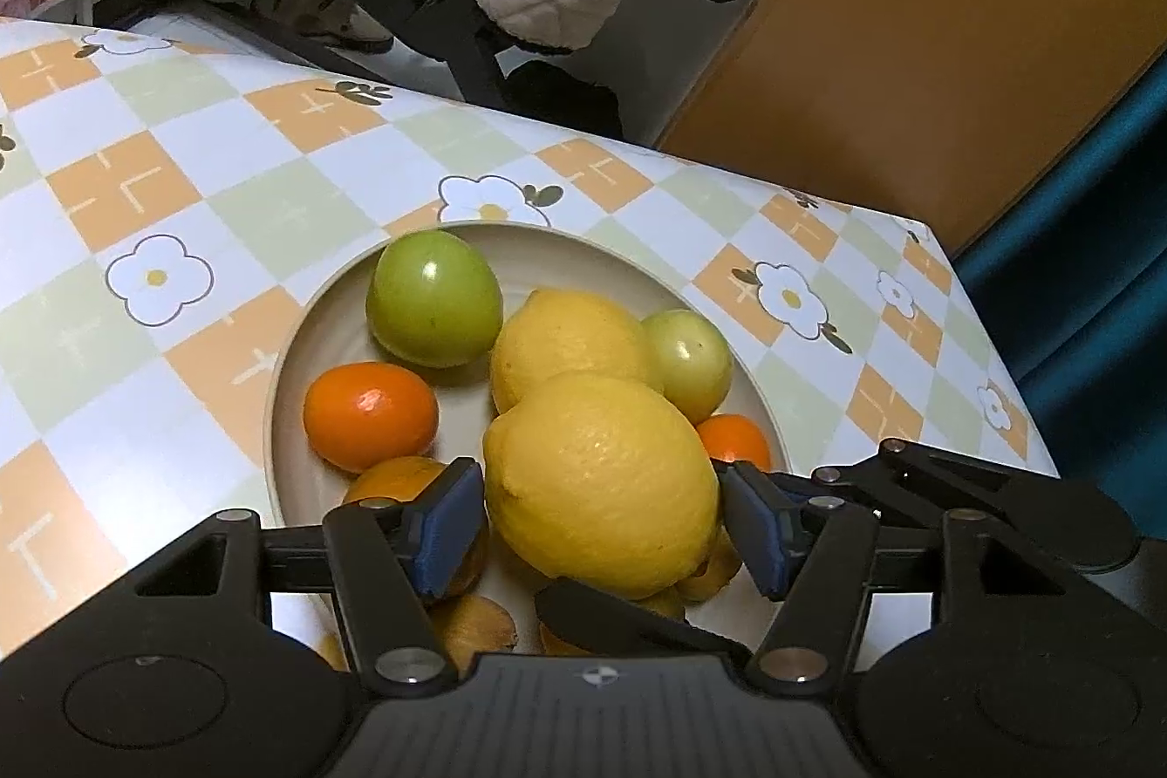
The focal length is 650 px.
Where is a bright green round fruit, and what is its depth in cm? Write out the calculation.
Pixel: (433, 305)
Edges: (372, 280), (502, 320)
Size in pixels = sqrt((502 - 372)^2 + (320 - 280)^2) = 136 px
True size ≈ 4.6 cm
Distance from the camera = focal length * true size / size in pixels = 650 * 4.6 / 136 = 22.0 cm
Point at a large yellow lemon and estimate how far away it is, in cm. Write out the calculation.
Pixel: (598, 478)
Edges: (484, 449), (717, 512)
Size in pixels = sqrt((717 - 484)^2 + (512 - 449)^2) = 241 px
True size ≈ 5.7 cm
Distance from the camera = focal length * true size / size in pixels = 650 * 5.7 / 241 = 15.4 cm
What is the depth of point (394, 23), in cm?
91.1
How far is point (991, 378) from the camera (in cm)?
44.7
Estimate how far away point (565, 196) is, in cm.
33.5
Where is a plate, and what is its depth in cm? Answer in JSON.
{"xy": [530, 258], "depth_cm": 26.7}
